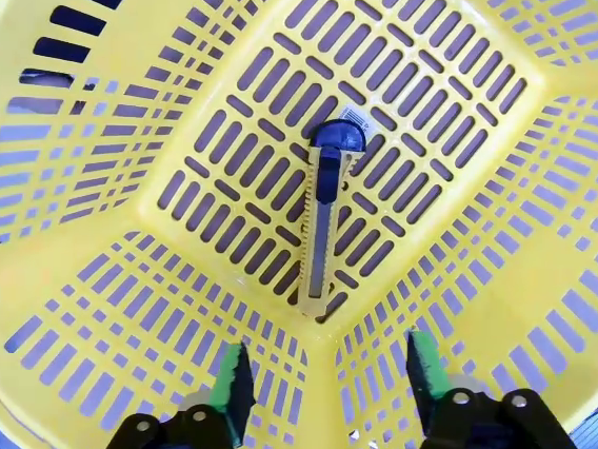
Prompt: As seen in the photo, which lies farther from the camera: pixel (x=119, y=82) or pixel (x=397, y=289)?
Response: pixel (x=397, y=289)

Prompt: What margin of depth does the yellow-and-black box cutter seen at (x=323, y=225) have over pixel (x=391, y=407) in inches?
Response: 2.4 inches

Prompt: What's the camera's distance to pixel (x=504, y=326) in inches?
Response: 6.4 inches

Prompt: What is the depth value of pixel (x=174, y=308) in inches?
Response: 9.1 inches

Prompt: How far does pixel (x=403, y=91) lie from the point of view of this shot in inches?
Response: 9.5 inches

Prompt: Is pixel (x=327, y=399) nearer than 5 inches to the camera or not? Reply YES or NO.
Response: NO

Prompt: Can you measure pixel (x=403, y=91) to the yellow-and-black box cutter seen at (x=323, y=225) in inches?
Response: 4.2 inches

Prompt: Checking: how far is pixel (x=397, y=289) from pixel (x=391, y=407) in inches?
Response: 3.6 inches

